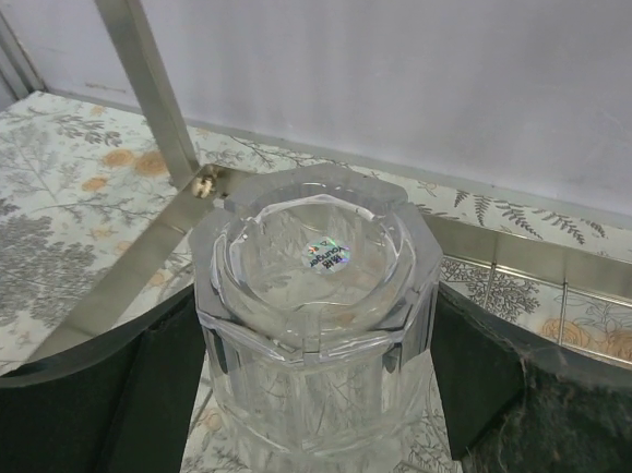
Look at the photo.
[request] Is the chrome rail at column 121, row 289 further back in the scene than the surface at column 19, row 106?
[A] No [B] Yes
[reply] [A] No
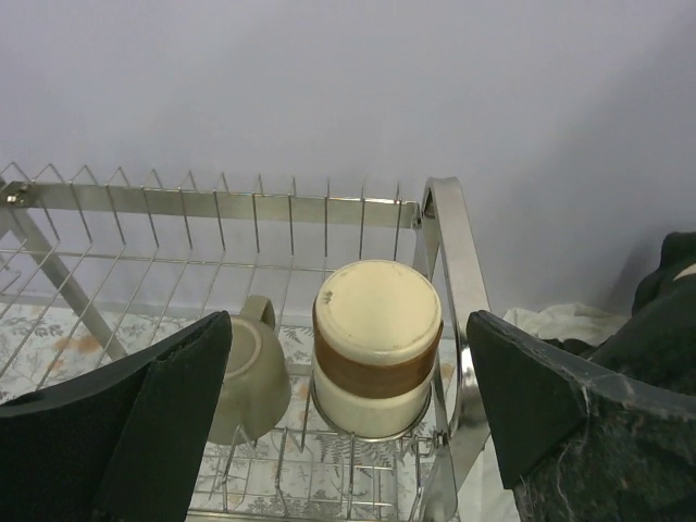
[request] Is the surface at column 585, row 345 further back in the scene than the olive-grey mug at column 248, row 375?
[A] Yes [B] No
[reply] [A] Yes
